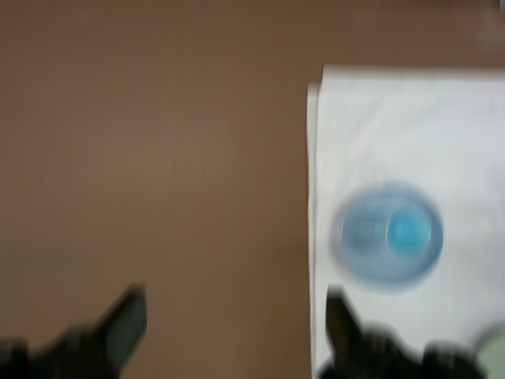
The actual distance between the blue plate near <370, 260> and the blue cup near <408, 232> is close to 0.09 meters.
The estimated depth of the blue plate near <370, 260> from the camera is 0.60 meters.
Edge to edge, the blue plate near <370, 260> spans 0.20 meters.
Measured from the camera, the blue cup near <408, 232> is 0.56 meters away.
